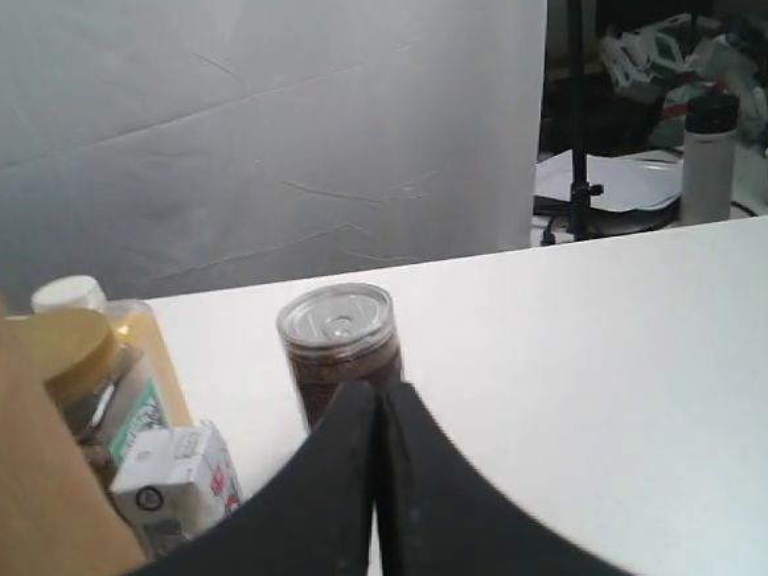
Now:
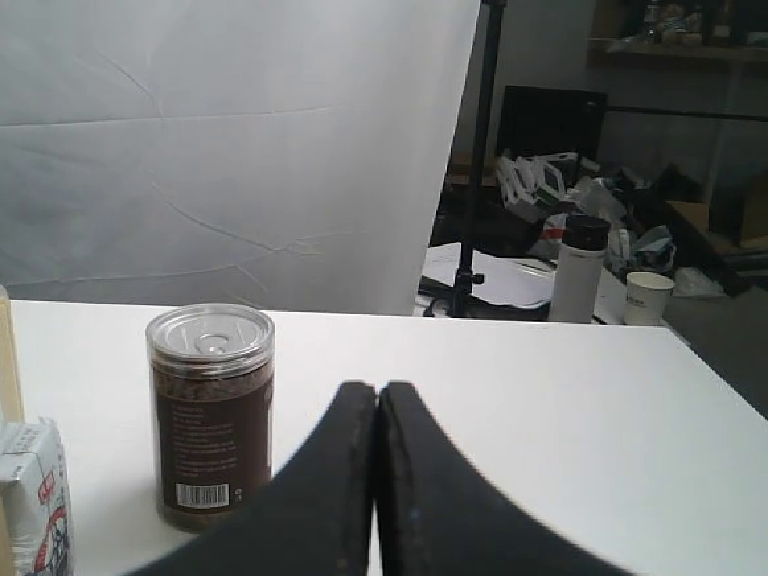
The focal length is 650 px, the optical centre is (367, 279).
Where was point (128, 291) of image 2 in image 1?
[256, 266]
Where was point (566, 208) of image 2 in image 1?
[686, 78]
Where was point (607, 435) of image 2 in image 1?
[761, 341]
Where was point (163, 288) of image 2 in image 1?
[285, 257]
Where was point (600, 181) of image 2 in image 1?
[723, 39]
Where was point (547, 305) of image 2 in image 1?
[677, 202]
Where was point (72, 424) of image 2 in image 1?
[232, 409]
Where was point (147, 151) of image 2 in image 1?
[243, 131]
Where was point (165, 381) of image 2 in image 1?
[302, 368]
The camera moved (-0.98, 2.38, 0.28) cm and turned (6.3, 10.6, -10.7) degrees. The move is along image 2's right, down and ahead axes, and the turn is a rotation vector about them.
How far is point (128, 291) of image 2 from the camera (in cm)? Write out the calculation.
In image 1: (256, 266)
Lens distortion: small
Corrected for the turn = (256, 266) rotated by (-6.3, -10.6, 10.7) degrees = (125, 305)
Shift in y = 305 - 291 = 14 px
Pixels from centre = 305 - 279 = 26 px
Depth = (focal length · move down - pixels from centre · move ahead) / shift = (650 · 2.38 - 26 · 0.28) / 14 = (1547 - 7.28) / 14 = 1539.72 / 14 = 110.0 cm
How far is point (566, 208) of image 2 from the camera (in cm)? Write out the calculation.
In image 1: (686, 78)
Lens distortion: small
Corrected for the turn = (686, 78) rotated by (-6.3, -10.6, 10.7) degrees = (565, 211)
Shift in y = 211 - 208 = 3 px, too small to triangulate
Estimated depth ≈ 282.3 cm
